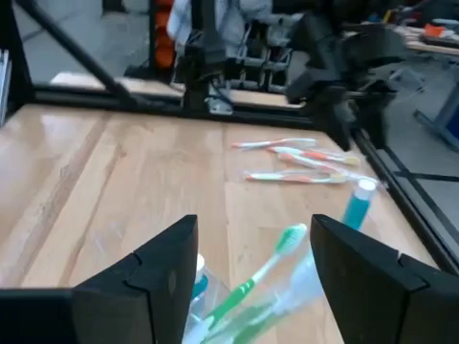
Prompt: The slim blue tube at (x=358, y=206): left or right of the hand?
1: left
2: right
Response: 2

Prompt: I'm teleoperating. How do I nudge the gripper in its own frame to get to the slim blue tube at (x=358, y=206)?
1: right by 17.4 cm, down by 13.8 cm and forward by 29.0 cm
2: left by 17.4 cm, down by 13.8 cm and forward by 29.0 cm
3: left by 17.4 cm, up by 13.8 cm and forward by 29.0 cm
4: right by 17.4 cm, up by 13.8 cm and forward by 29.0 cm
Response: 1

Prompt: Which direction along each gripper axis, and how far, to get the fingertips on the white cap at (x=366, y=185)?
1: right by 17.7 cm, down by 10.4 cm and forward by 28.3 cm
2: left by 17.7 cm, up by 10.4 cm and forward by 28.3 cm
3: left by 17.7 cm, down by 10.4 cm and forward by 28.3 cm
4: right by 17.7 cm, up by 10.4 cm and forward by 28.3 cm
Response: 1

